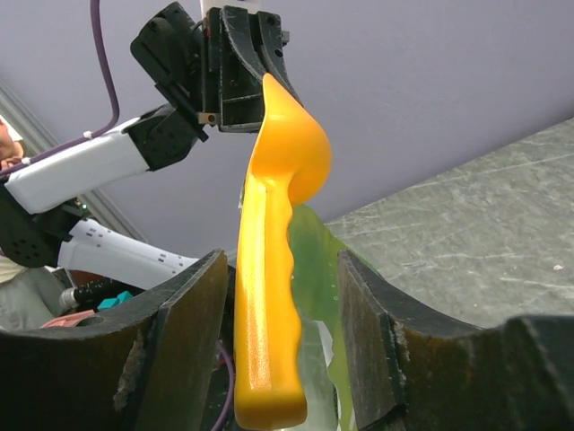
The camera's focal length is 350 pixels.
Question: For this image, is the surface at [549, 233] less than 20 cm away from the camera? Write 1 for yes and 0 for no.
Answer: 0

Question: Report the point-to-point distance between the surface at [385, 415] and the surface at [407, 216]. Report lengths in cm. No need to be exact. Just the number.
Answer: 65

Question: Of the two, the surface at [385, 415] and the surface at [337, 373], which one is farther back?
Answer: surface at [337, 373]

